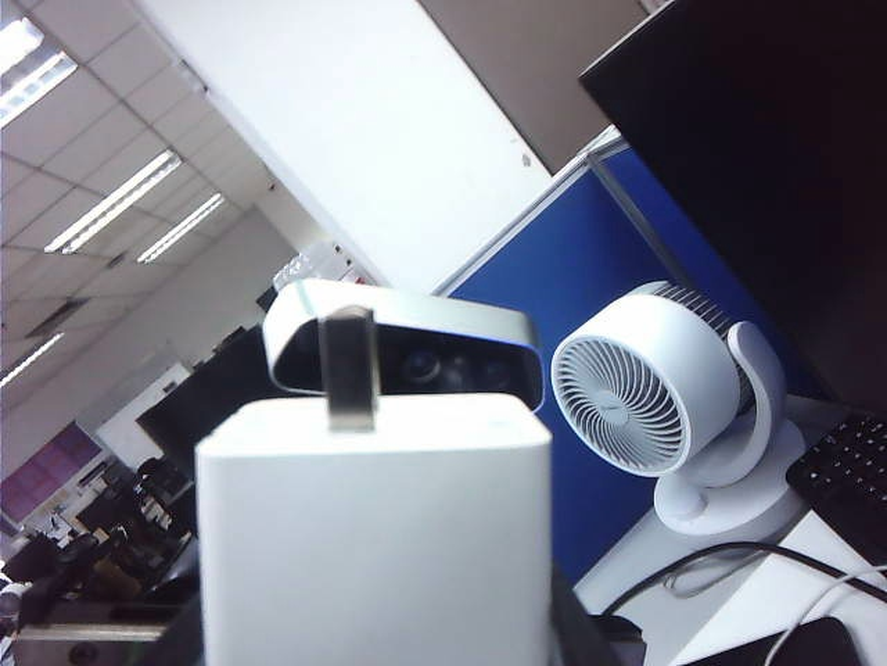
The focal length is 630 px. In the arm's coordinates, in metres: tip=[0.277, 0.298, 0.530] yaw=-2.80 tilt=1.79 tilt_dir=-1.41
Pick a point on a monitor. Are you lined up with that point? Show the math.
Monitor: at (746, 103)
Where the gripper would land if lowered vertically: (392, 576)
Error right in the picture ~ 0.193 m
Error up in the picture ~ 0.306 m
Picture right, in the arm's axes = (cos(yaw), sin(yaw)) = (cos(-2.80), sin(-2.80)) = (-0.942, -0.335)
Picture up, in the arm's axes = (-sin(yaw), cos(yaw)) = (0.335, -0.942)
Move = error right * picture right + error up * picture up = 0.193 * (-0.942, -0.335) + 0.306 * (0.335, -0.942) = (-0.079, -0.353) m
New position = tip + move = (0.277, 0.298) + (-0.079, -0.353) = (0.198, -0.055) m
Length of the move = sqrt((-0.079)**2 + (-0.353)**2) = 0.362 m
Lined up (within 0.02 m)? 0.362 >= 0.02, so no
